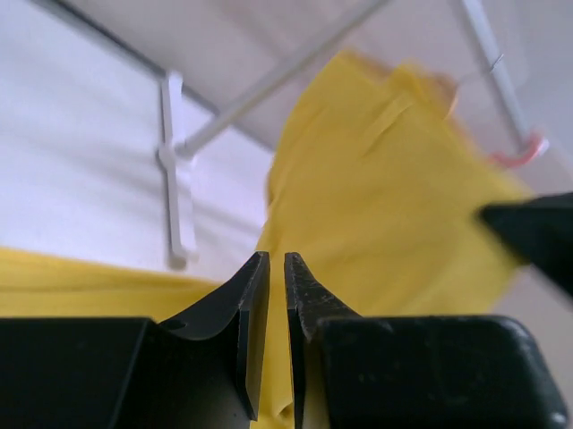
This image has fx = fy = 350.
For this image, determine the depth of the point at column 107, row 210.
44.1 cm

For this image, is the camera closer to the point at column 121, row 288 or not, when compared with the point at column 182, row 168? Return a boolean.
true

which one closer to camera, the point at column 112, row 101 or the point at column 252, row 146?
the point at column 112, row 101

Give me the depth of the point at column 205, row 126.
52.6 cm

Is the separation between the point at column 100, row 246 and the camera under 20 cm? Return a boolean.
false

